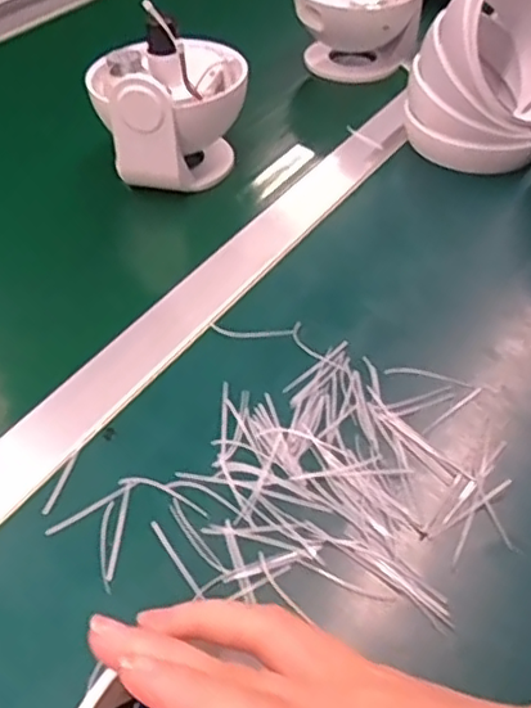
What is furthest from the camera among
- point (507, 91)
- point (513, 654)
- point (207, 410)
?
point (507, 91)

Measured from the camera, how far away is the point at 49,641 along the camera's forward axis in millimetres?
310

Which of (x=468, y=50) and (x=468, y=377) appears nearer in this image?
(x=468, y=377)

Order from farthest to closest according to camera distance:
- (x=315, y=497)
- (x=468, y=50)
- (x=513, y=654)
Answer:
(x=468, y=50), (x=315, y=497), (x=513, y=654)

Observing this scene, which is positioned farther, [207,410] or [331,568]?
[207,410]

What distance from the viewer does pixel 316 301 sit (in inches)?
18.38

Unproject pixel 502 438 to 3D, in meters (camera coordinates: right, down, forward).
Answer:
(0.125, 0.045, 0.390)

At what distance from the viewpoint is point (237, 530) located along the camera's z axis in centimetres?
35.0

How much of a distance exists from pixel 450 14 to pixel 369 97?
0.623ft

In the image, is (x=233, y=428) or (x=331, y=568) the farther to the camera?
(x=233, y=428)

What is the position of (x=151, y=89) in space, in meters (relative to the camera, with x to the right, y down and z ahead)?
(-0.077, -0.178, 0.488)

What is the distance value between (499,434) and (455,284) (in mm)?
132

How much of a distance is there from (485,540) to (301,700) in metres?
0.180

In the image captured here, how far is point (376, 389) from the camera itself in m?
0.412

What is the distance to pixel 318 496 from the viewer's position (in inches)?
14.33

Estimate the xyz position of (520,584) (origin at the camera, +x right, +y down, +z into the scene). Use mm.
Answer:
(115, 104, 333)

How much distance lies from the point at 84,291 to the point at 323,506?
74.8cm

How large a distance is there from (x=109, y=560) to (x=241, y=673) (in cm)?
15.2

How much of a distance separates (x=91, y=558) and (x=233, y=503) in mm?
72

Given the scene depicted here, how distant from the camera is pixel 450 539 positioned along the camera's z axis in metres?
0.350

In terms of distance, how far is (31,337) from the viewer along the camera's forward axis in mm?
1053

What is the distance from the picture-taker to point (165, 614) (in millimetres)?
228

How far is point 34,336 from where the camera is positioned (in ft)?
3.452
